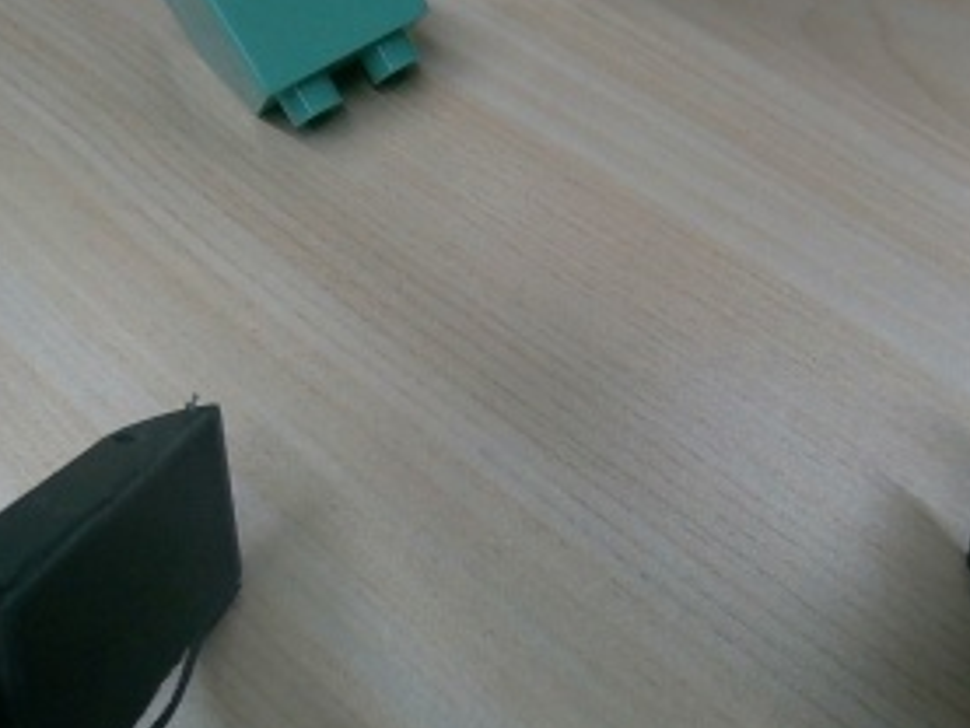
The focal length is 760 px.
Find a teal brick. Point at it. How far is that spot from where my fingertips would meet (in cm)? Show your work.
Where the fingertips would meet: pixel (594, 425), depth ≈ 11.2 cm
Teal brick: pixel (292, 22), depth ≈ 12.0 cm
Forward = object depth − fingertip depth = 12.0 − 11.2 = 0.8 cm
Right of the fingertips ≈ -4.7 cm
Down from the fingertips ≈ -6.3 cm
Straight-line distance = √(forward² + right² + down²) = √(0.8² + (-4.7)² + (-6.3)²) = 7.9 cm
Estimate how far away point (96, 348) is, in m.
0.11
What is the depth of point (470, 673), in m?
0.09
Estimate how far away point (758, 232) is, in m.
0.12
